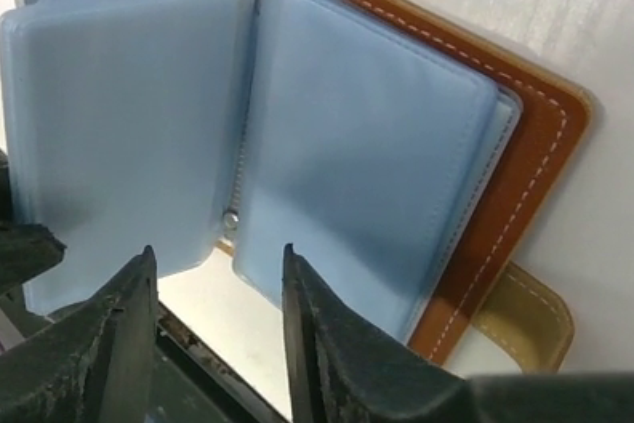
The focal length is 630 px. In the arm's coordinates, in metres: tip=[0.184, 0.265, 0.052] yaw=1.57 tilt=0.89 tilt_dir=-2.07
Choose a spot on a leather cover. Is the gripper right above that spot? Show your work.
Leather cover: pixel (525, 318)
Going straight down, the gripper lands at: (298, 226)
Error right in the image: about 0.057 m
Error up in the image: about -0.003 m
Image right, in the arm's axes = (cos(yaw), sin(yaw)) = (cos(1.57), sin(1.57)) = (0.001, 1.000)
Image up, in the arm's axes = (-sin(yaw), cos(yaw)) = (-1.000, 0.001)
Move = error right * image right + error up * image up = 0.057 * (0.001, 1.000) + (-0.003) * (-1.000, 0.001) = (0.003, 0.057) m
New position = tip + move = (0.184, 0.265) + (0.003, 0.057) = (0.187, 0.322) m
Length of the move = sqrt(0.003^2 + 0.057^2) = 0.057 m
Lined up (within 0.02 m)? 0.057 >= 0.02, so no
